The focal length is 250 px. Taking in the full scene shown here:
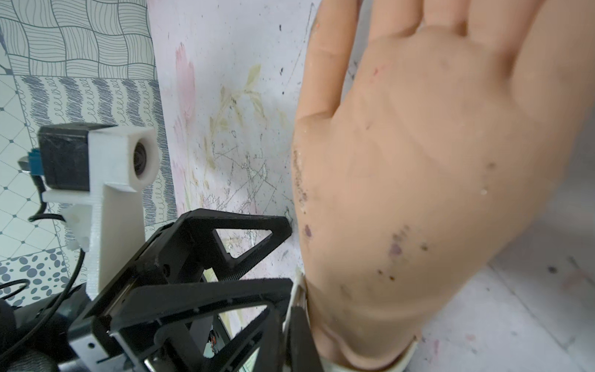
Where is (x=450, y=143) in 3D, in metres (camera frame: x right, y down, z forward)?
(0.035, -0.009, 0.059)

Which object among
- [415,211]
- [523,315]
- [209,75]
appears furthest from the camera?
[209,75]

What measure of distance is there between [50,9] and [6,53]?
11.5 centimetres

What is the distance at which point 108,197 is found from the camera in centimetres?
12.6

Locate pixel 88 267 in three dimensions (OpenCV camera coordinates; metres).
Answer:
(-0.112, 0.041, 0.127)

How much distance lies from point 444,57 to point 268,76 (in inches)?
5.84

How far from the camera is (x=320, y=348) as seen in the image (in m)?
0.097

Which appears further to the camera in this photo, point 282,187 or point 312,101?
point 282,187

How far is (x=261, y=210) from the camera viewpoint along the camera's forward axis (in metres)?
0.238

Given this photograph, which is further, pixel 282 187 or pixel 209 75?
pixel 209 75

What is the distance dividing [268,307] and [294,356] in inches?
2.01

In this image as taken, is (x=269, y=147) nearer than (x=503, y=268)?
No

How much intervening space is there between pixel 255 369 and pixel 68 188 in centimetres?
12.8

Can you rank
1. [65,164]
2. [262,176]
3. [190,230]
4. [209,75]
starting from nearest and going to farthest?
[65,164] → [190,230] → [262,176] → [209,75]

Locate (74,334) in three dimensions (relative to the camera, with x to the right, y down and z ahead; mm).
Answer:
(-102, 63, 107)

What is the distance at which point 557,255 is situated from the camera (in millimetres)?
80

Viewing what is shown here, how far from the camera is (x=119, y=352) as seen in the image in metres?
0.110

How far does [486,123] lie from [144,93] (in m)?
0.704

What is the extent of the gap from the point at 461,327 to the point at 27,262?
80.8 cm

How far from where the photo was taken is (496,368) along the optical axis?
0.099 m

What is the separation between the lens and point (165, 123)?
1.907 feet

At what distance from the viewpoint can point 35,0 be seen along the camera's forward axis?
17.38 inches

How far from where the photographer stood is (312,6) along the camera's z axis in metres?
0.138
